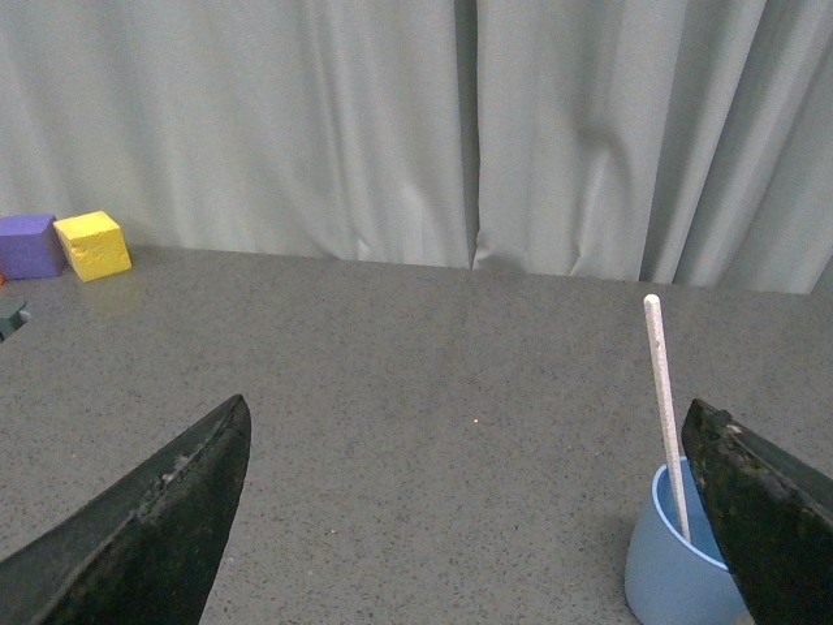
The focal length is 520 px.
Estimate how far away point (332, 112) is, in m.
0.61
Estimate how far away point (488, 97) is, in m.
0.58
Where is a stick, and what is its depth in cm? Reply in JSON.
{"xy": [664, 405], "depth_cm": 27.4}
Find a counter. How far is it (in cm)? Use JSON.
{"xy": [392, 378], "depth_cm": 51.4}
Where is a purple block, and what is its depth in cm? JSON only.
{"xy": [29, 246], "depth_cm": 61.6}
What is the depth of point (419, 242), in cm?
69.5
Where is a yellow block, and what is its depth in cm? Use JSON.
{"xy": [95, 246], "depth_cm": 62.9}
